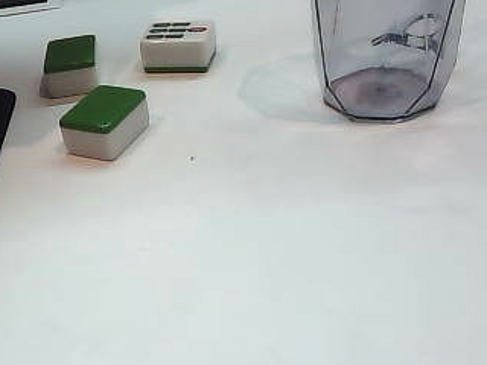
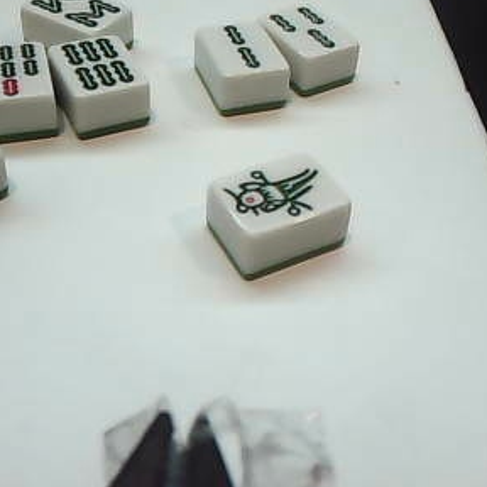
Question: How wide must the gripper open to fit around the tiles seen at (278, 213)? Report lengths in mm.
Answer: 49 millimetres

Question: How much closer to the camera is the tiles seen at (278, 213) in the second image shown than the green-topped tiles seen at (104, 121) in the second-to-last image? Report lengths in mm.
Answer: 109 millimetres

